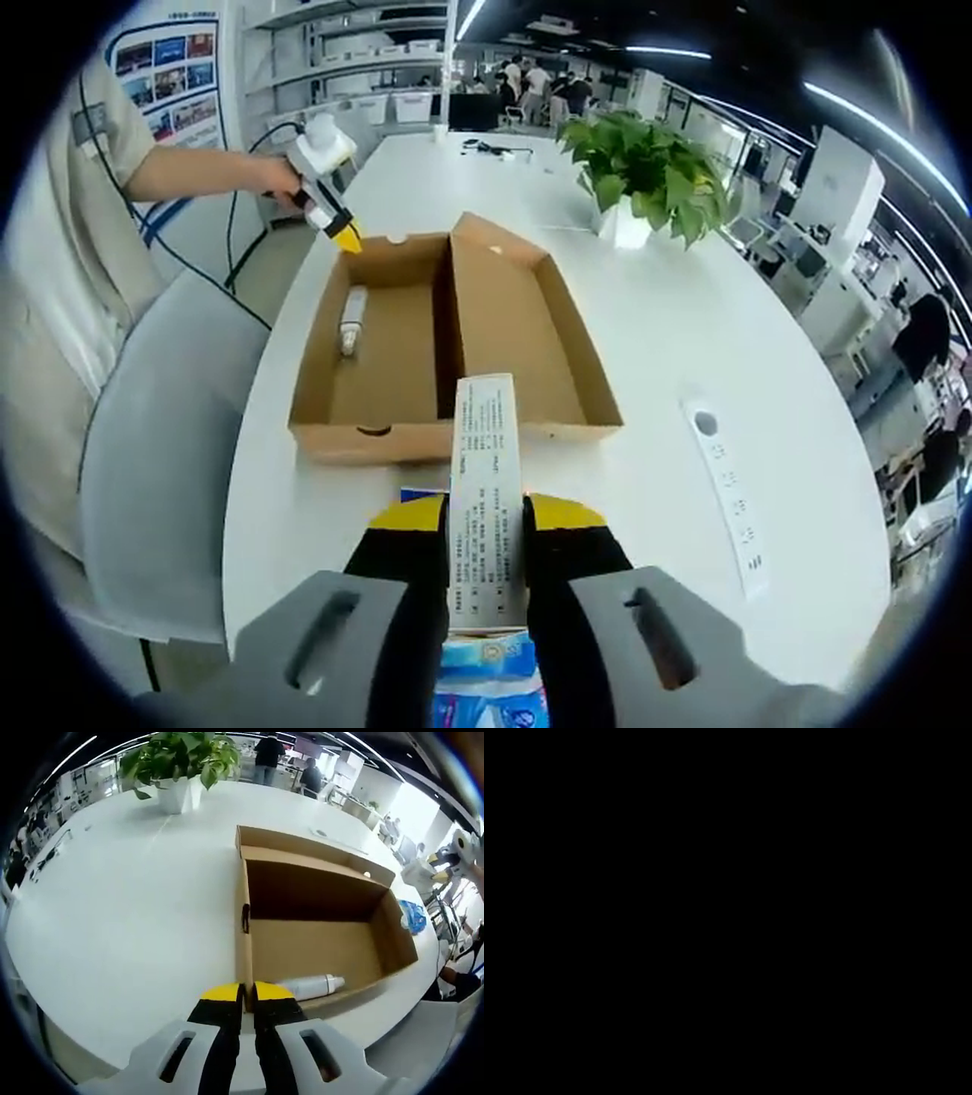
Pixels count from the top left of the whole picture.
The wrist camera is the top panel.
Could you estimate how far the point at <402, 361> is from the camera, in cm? 38.1 centimetres
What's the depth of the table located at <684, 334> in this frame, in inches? 18.3 inches
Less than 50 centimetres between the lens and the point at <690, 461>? Yes
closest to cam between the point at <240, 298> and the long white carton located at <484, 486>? The long white carton located at <484, 486>
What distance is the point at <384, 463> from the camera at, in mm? 290 millimetres
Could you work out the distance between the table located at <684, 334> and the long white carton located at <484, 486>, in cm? 48.9 centimetres
